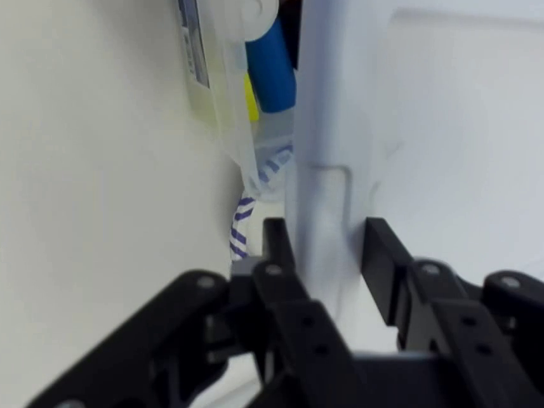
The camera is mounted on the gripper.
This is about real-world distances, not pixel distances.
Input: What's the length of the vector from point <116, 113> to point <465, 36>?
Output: I get 20.0 cm.
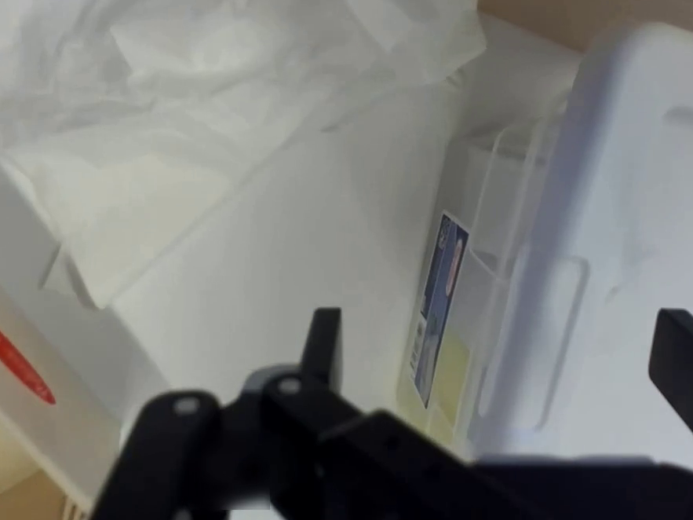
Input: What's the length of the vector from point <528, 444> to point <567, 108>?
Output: I get 10.8 cm.
